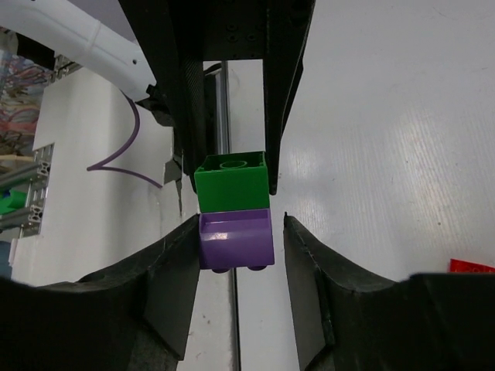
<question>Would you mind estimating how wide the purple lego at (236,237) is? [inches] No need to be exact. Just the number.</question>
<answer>1</answer>
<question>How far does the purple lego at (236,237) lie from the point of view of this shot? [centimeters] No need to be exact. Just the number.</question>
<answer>13</answer>
